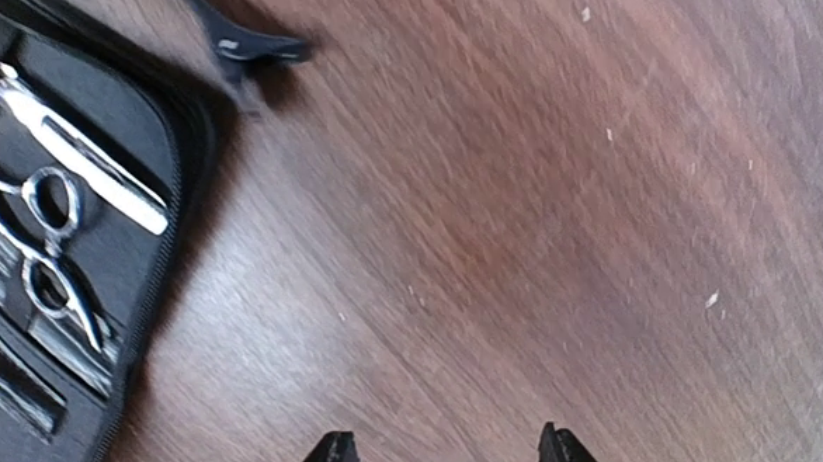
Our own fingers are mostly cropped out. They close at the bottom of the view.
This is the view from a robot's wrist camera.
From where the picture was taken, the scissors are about 13 centimeters away.
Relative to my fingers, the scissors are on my left.
